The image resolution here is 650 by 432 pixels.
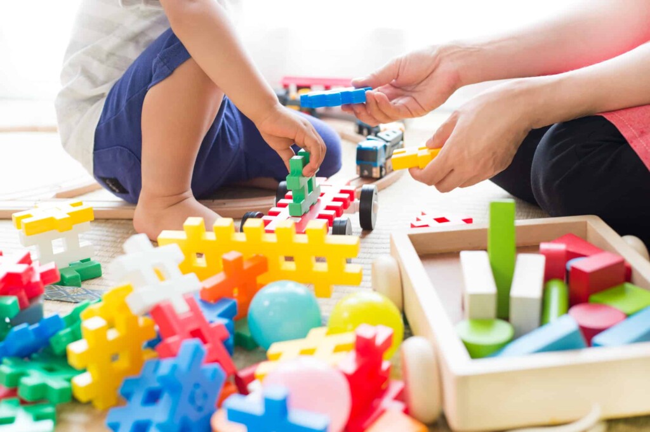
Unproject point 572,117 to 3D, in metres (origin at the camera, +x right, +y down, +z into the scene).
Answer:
(0.31, -0.12, 0.80)

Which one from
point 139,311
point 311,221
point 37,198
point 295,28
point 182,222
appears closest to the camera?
point 139,311

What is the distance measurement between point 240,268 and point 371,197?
0.33 m

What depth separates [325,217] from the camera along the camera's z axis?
0.90 metres

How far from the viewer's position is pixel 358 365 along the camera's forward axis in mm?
531

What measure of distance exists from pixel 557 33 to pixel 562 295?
0.50 metres

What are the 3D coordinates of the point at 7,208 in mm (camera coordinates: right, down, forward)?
(-544, -13, 1099)

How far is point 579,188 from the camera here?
2.67ft

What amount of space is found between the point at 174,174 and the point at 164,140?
6 centimetres

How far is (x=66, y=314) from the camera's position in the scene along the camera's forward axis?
0.73 meters

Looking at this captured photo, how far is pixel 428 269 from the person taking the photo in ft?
2.40

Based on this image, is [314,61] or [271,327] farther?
[314,61]

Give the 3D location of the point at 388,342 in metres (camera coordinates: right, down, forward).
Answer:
(0.06, 0.11, 0.56)

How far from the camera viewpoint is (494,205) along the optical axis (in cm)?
61

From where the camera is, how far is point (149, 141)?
1009 millimetres

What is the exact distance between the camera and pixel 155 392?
1.80ft

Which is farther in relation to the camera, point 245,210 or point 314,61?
point 314,61

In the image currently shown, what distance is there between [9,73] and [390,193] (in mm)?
1546

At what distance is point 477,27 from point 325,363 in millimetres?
1317

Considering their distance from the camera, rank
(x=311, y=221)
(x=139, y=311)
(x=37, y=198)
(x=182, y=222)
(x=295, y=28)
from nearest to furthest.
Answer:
(x=139, y=311) → (x=311, y=221) → (x=182, y=222) → (x=37, y=198) → (x=295, y=28)

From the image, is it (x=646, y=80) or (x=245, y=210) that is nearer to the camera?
(x=646, y=80)

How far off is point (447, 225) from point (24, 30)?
5.87 ft

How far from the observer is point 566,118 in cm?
80
